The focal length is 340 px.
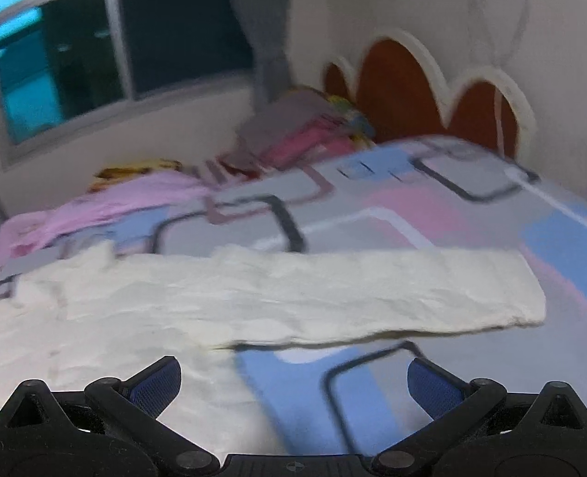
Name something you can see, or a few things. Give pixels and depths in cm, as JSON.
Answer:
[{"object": "sleeve", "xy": [388, 290], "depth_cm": 38.4}]

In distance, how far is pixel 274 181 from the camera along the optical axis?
2.353 feet

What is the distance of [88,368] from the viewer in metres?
0.306

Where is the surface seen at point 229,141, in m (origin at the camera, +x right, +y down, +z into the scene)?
(-0.370, -0.569, 1.942)

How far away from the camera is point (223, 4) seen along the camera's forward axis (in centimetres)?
162.1

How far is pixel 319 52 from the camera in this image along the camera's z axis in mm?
1866

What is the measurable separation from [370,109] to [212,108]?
0.877 m

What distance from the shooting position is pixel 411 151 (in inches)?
30.31

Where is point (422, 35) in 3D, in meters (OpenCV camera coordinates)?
(0.511, -0.842, 1.160)

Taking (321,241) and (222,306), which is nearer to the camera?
(222,306)

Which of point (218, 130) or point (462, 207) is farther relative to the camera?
point (218, 130)

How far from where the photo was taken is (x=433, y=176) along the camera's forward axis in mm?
646

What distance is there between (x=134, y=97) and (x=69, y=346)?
1.749 meters

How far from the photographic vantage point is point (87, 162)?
1669mm

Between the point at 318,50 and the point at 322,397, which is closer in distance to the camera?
the point at 322,397

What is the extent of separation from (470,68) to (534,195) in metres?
0.641

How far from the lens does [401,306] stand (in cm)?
34.9

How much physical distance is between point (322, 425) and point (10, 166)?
7.051 ft
